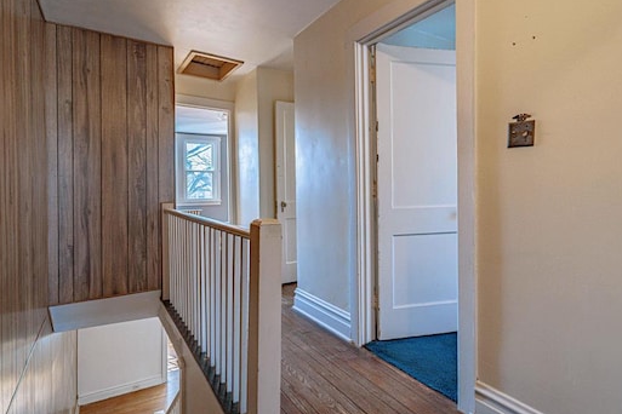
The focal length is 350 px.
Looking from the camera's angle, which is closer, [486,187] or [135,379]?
[486,187]

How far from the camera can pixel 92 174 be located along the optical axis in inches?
111

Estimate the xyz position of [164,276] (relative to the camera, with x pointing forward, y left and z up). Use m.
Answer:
(3.08, 1.25, -0.59)

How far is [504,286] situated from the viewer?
1407 mm

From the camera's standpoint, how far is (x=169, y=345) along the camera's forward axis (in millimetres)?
5726

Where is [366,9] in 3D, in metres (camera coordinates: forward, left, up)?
(2.08, -0.34, 1.20)

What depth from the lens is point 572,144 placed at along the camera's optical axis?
1.17 metres

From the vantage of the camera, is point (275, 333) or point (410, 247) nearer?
point (275, 333)

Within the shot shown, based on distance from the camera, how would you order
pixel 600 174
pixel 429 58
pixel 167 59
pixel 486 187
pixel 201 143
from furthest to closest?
pixel 201 143, pixel 167 59, pixel 429 58, pixel 486 187, pixel 600 174

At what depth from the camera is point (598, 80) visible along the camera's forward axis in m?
1.09

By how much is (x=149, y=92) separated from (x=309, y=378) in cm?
256

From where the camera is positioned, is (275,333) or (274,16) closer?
(275,333)

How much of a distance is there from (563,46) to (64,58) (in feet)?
10.4

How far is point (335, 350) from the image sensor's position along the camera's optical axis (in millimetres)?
2240

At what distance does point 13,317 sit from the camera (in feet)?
5.55

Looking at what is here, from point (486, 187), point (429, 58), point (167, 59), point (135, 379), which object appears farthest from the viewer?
point (135, 379)

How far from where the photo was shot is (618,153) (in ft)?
3.48

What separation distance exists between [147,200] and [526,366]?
2.86 meters

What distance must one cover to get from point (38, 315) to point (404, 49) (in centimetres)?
289

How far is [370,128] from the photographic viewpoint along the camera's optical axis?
2.19 metres

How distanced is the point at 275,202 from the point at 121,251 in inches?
60.6

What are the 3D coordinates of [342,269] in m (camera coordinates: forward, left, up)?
(2.41, -0.22, -0.42)

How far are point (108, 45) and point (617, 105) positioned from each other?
3274 millimetres
